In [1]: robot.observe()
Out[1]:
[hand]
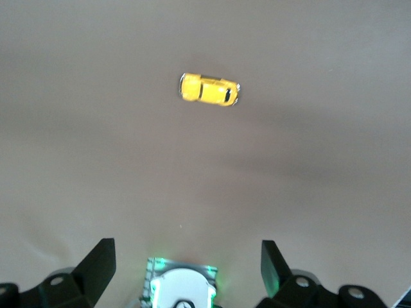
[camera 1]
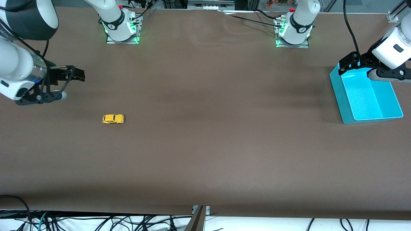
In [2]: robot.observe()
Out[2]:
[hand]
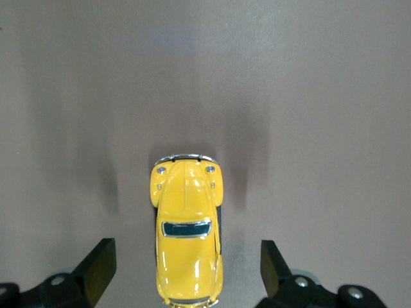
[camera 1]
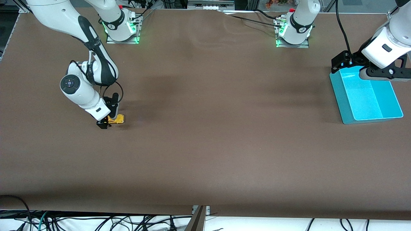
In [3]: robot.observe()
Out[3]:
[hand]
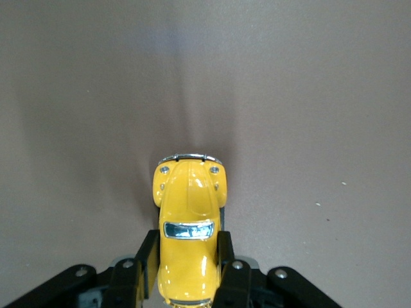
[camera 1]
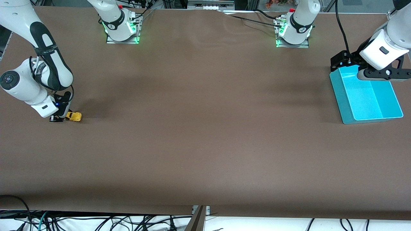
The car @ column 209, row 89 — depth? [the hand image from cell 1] ~44.5 centimetres.
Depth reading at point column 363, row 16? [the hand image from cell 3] ~15.5 centimetres.
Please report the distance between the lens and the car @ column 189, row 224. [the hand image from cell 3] ~14.3 centimetres.
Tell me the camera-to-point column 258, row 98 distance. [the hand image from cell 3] ~16.0 centimetres.
